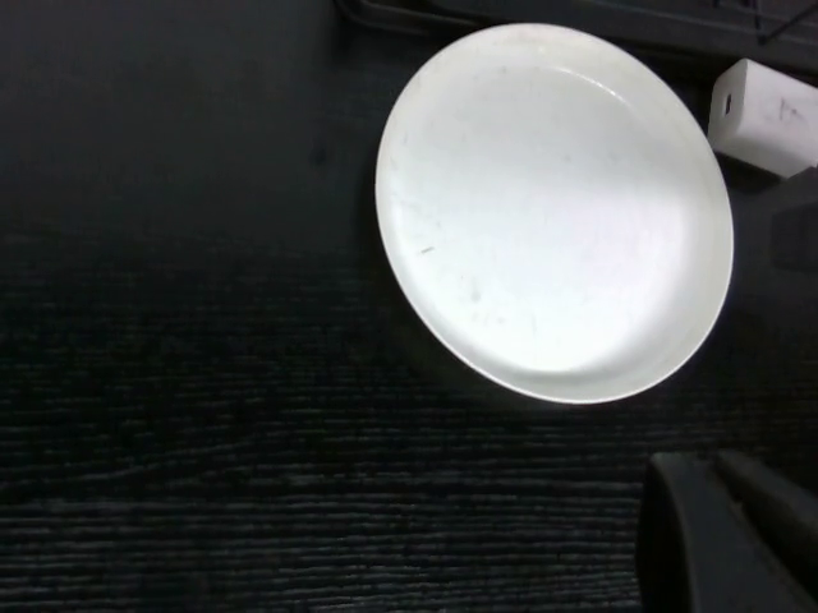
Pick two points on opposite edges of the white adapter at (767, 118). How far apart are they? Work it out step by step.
True size ~ 5.1 cm
Edges: (750, 164), (785, 75)
Size in the image = sqrt((785 - 750)**2 + (164 - 75)**2) = 96 px
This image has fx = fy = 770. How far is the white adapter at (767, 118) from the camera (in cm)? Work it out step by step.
Distance = focal length * true size / size in the image = 770 * 5.1 / 96 = 40.9 cm
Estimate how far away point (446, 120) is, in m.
0.397
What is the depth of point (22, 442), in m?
0.311
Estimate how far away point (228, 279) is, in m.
0.352
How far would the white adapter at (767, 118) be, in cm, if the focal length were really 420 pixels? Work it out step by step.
Distance = focal length * true size / size in the image = 420 * 5.1 / 96 = 22.3 cm
